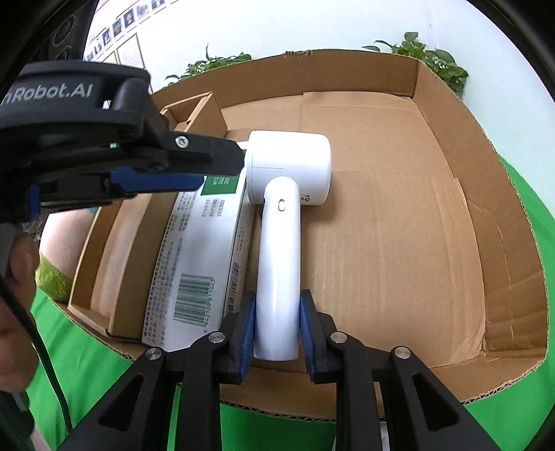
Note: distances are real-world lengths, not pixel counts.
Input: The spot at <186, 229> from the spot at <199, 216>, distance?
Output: 1.3 cm
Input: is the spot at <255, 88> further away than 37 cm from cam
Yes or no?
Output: no
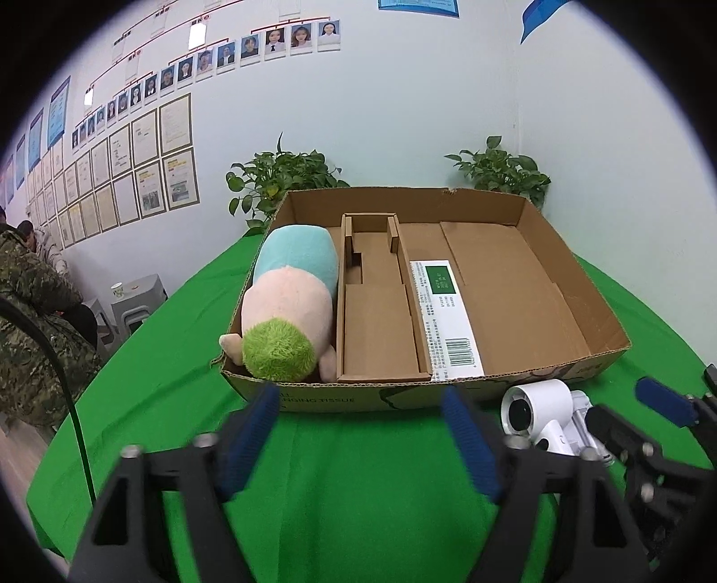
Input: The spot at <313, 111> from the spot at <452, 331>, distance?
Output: 125.3 cm
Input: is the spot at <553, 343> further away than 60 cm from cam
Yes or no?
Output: no
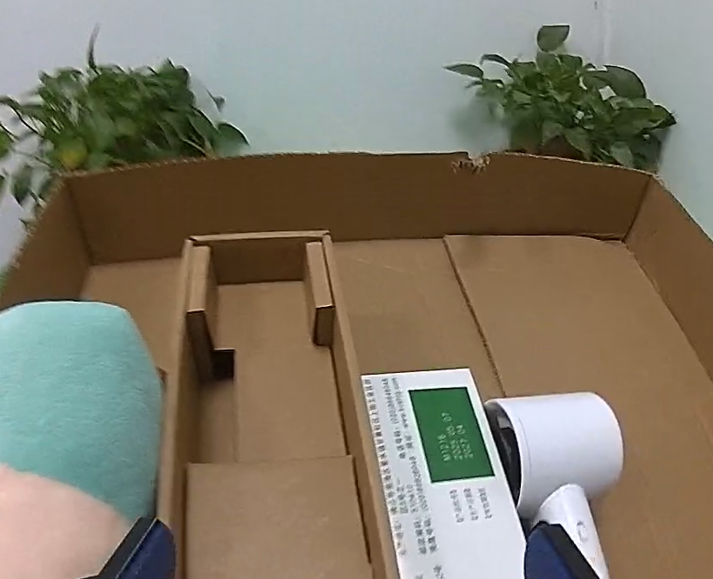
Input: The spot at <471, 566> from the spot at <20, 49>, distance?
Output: 136.7 cm
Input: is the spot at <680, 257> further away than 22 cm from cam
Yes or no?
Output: yes
